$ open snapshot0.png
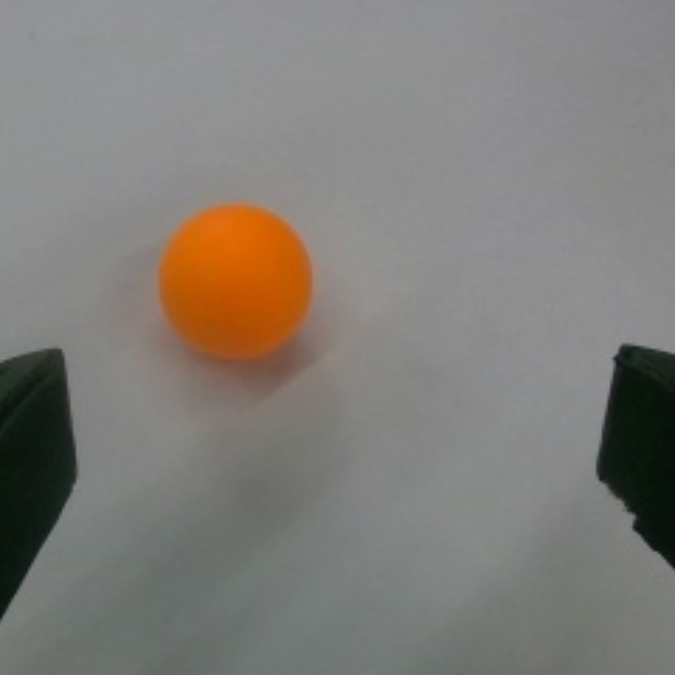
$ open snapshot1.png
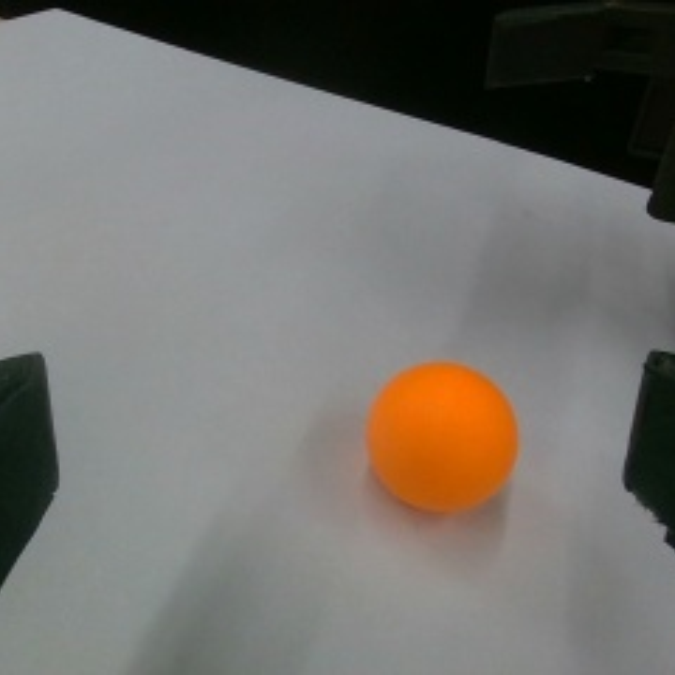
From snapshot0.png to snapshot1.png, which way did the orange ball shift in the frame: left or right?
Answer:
right
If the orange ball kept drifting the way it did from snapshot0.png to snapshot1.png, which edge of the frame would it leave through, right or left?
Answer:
right
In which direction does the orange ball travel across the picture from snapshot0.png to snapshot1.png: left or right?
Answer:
right
